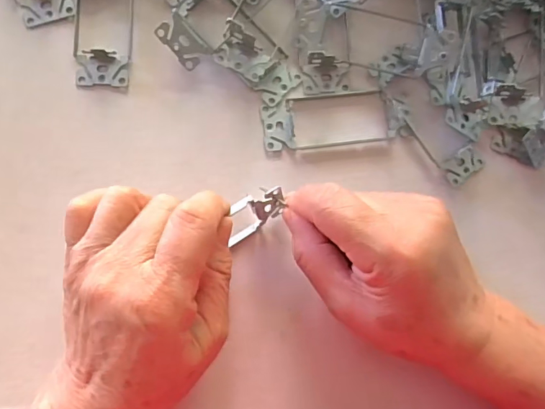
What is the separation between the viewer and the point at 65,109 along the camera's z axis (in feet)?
0.981

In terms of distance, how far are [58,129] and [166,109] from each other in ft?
0.226

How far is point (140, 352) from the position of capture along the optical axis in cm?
22.6

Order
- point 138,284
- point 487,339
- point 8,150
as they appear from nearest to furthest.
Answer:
point 138,284
point 487,339
point 8,150

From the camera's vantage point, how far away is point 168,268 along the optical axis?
224mm

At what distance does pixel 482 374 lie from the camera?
0.253 metres

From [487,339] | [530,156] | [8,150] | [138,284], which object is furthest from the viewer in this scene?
[530,156]

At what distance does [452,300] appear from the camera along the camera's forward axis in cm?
23.9

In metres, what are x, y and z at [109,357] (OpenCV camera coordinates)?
(-0.082, 0.077, 0.231)

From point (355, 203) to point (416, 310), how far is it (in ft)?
0.208

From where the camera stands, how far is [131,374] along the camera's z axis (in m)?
0.231

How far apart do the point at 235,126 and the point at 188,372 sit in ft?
0.519

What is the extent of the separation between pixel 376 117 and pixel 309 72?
0.056 meters

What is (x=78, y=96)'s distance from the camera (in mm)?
301

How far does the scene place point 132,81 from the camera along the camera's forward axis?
1.001 ft

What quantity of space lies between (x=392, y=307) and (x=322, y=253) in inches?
1.93

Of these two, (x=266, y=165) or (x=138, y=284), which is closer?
(x=138, y=284)

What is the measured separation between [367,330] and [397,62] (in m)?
0.191

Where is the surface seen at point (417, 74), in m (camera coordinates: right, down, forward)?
(0.099, -0.088, 0.306)

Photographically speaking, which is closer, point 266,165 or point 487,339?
point 487,339

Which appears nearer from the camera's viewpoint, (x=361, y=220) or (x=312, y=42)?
(x=361, y=220)

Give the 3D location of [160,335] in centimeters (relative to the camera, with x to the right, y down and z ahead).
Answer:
(-5.4, 6.4, 22.3)

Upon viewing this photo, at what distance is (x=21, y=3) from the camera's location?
30.3 cm
